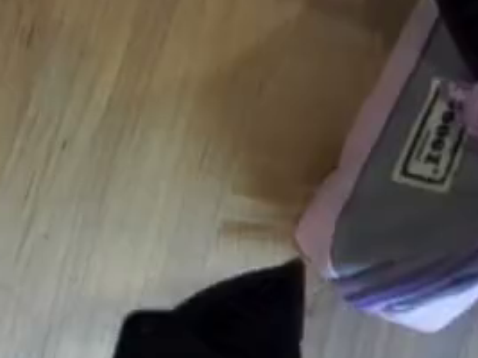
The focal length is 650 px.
(1) open gripper how much for the small sewn label? Tell me briefly.
Solution: Best guess: 1.7 cm.
(2) From where this photo was taken, how far away is the small sewn label? Tell me briefly.
Solution: Roughly 20.6 cm from the viewpoint.
(3) How long is the small sewn label in actual size? Tell me briefly.
Solution: Around 2.9 cm long.
